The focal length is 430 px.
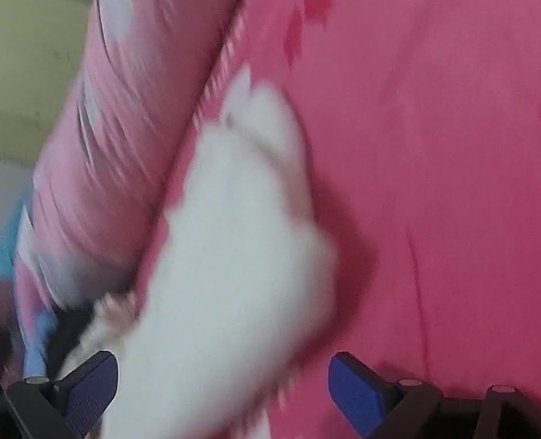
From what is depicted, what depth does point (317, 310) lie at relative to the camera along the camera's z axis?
19.3cm

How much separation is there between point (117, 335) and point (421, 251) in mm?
531

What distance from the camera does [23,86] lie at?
1.913 meters

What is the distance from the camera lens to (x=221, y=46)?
60.3 centimetres

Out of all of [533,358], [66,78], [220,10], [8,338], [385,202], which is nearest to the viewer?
[533,358]

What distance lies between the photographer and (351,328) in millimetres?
179

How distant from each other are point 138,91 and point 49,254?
33.1 cm

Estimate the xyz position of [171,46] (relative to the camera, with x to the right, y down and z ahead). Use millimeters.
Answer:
(-134, -250, 564)

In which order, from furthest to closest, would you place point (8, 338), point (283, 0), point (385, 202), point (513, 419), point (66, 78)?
point (66, 78), point (8, 338), point (283, 0), point (385, 202), point (513, 419)

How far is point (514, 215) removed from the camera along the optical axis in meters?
0.120

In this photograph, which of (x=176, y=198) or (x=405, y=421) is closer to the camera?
(x=405, y=421)

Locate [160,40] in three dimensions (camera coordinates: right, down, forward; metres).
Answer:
(-0.149, -0.256, 0.556)

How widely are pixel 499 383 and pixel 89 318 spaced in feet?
1.999

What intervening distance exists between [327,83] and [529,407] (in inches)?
9.83

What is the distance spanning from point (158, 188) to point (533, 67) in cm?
59.7

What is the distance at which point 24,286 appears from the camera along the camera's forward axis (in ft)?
2.399

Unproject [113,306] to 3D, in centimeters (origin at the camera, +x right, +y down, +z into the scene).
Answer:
(-24.4, 13.3, 62.6)

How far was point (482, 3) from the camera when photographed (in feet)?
0.515

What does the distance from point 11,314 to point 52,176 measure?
0.482 meters

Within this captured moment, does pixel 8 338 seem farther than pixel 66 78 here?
No

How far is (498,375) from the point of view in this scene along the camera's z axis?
105mm

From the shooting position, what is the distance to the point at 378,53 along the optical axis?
9.22 inches

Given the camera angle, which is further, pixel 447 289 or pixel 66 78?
pixel 66 78
